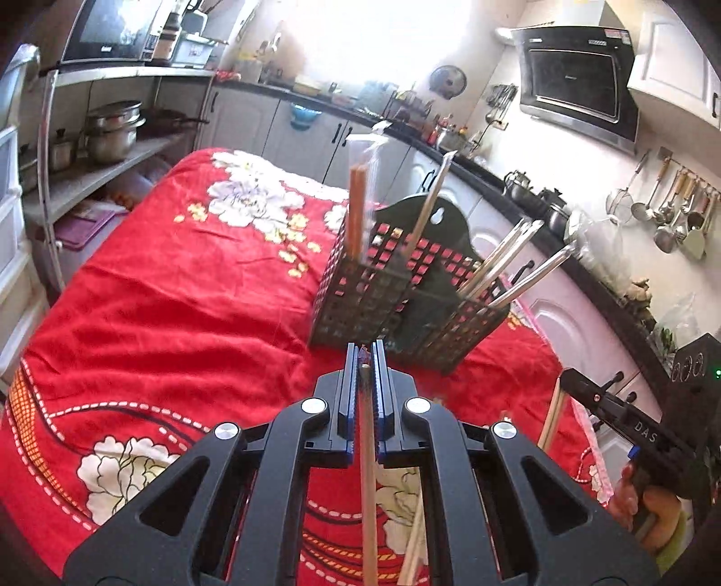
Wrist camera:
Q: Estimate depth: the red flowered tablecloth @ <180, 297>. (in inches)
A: approximately 8.8 inches
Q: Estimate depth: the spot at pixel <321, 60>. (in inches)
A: approximately 59.9 inches
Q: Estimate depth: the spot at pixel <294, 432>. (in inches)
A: approximately 2.6 inches
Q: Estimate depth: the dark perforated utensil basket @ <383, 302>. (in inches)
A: approximately 9.4 inches
